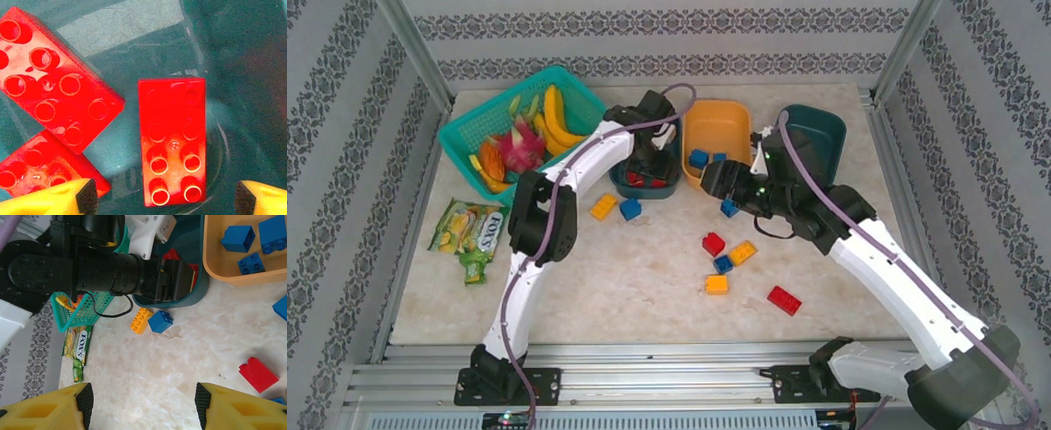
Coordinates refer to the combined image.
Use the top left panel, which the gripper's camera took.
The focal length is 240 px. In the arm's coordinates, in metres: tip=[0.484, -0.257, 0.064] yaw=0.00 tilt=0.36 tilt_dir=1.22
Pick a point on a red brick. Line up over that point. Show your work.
Red brick: at (172, 139)
Going straight down, the gripper lands at: (160, 171)
Gap right in the picture ~ 0.005 m
Gap up in the picture ~ 0.016 m
Picture right, in the arm's axes = (cos(yaw), sin(yaw)) = (cos(0.00), sin(0.00)) = (1.000, 0.000)
Picture up, in the arm's axes = (-sin(yaw), cos(yaw)) = (0.000, 1.000)
Move = gap right * picture right + gap up * picture up = 0.005 * (1.000, 0.000) + 0.016 * (0.000, 1.000) = (0.005, 0.016) m
New position = tip + move = (0.484, -0.257) + (0.005, 0.016) = (0.489, -0.241) m
Length of the move = sqrt(0.005**2 + 0.016**2) = 0.017 m
Lined up already (within 0.02 m)? 0.017 < 0.02, so yes
